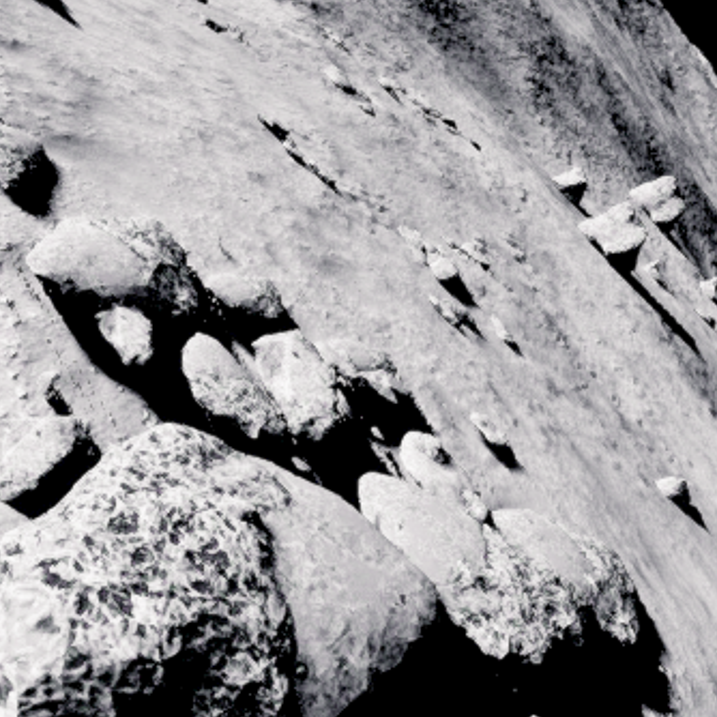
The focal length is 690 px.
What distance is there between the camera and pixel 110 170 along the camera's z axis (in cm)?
718

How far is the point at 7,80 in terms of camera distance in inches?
271

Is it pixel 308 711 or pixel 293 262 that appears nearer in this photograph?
pixel 308 711

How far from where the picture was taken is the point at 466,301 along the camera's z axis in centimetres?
1472

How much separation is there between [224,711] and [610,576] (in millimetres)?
4703

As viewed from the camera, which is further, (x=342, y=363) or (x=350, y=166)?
(x=350, y=166)

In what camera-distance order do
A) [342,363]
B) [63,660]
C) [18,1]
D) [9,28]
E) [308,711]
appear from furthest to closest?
[18,1] → [9,28] → [342,363] → [308,711] → [63,660]

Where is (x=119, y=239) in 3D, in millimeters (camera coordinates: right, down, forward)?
(-2065, -1026, 5609)

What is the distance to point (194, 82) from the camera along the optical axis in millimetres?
12286

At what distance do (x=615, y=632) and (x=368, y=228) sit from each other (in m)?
8.51

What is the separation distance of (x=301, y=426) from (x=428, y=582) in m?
1.41

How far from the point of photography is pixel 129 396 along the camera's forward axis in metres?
5.00

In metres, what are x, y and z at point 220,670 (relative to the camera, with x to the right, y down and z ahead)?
(-0.66, 1.43, 3.25)

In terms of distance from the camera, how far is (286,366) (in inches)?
225

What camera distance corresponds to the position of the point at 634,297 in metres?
33.9

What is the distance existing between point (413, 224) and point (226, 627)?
1412cm

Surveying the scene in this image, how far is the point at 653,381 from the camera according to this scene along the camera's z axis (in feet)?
78.7

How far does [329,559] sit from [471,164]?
27.2 m

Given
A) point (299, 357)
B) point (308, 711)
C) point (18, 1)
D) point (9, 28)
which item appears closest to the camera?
point (308, 711)

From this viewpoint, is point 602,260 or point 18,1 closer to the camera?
point 18,1

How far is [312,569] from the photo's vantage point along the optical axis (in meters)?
4.02

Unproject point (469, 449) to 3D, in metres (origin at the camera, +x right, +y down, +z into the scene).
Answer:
(1.20, 1.00, 8.21)

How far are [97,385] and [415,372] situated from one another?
16.1 ft
